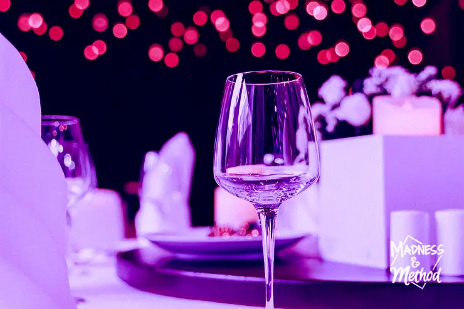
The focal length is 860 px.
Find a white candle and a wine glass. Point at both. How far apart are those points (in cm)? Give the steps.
White candle: at (406, 115), depth ≈ 98.9 cm
Wine glass: at (70, 162), depth ≈ 97.0 cm
Offset across the image ≈ 38.5 cm
Depth offset = 98.9 − 97.0 = 1.9 cm
Straight-line distance = √(offset across the image² + depth offset²) = √(38.5² + 1.9²) = 38.5 cm
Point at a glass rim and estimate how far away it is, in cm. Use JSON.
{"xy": [267, 71], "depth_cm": 74.8}
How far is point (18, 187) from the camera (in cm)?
68.1
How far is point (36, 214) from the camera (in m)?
0.69
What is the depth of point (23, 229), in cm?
67.4
